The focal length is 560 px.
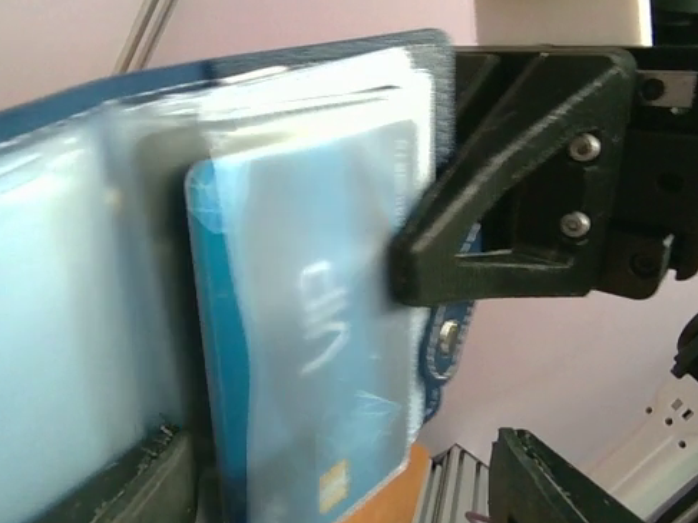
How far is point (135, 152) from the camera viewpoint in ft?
0.238

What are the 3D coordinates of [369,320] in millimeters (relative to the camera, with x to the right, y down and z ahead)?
(4, 12, 113)

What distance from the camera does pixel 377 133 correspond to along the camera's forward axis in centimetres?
10.0

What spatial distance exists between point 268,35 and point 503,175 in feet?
2.389

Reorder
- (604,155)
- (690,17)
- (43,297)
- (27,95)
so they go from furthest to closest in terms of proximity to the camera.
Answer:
(27,95), (690,17), (604,155), (43,297)

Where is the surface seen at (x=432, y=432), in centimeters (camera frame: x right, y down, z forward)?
(12.5, 25.8, 85.0)

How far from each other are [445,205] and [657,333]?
0.744 meters

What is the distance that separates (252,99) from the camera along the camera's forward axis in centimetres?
8.2

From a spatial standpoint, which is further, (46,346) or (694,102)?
(694,102)

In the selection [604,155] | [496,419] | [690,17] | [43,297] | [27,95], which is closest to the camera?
[43,297]

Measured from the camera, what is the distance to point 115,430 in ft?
0.264

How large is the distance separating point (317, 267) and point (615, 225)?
0.348 feet

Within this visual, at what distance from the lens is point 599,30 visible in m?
0.160

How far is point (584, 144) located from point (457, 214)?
4.9cm

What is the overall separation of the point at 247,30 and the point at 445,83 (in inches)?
29.20

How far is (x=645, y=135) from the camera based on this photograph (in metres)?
0.155

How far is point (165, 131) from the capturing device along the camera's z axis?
7.4 cm

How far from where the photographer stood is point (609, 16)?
0.157 meters

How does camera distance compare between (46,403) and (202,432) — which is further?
(202,432)

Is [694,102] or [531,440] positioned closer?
[531,440]

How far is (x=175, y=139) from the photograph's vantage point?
0.075 meters

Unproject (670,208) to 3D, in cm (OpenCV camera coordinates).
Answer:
(8.9, -1.5, 15.7)
